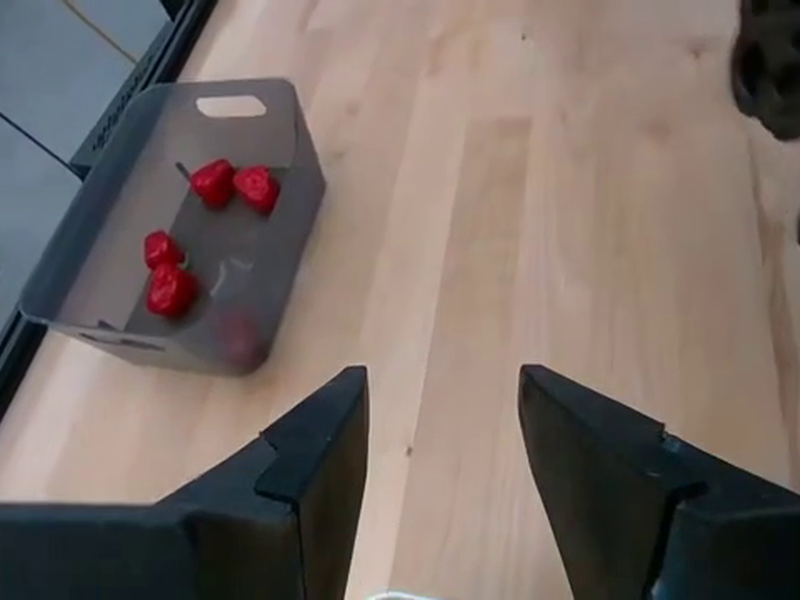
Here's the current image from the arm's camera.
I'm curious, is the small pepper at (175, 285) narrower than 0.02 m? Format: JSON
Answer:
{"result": false}
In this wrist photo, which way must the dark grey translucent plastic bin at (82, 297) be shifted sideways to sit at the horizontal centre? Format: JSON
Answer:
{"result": "right"}
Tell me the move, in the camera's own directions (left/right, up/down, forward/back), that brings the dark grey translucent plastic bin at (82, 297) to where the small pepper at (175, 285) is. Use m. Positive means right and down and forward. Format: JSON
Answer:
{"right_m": 0.057, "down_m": -0.008, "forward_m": 0.014}
